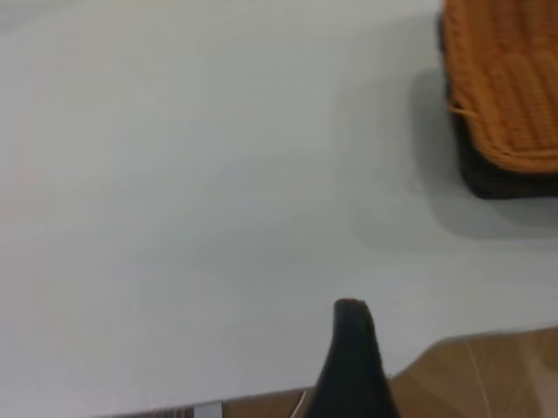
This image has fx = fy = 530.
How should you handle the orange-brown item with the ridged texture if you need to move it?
Grip it gently by its edge and lift it slowly, keeping the dark part beneath it steady.
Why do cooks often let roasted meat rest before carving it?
Resting helps the meat hold on to its juices, so it stays moist when it's cut.
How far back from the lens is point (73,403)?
18.0 inches
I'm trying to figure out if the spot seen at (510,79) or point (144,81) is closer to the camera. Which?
the spot seen at (510,79)
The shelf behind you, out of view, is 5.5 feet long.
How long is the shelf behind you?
The shelf behind me is 5.5 feet long.
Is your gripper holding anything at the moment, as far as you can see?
Nothing visible in its grip
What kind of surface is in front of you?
A smooth, pale tabletop or counter
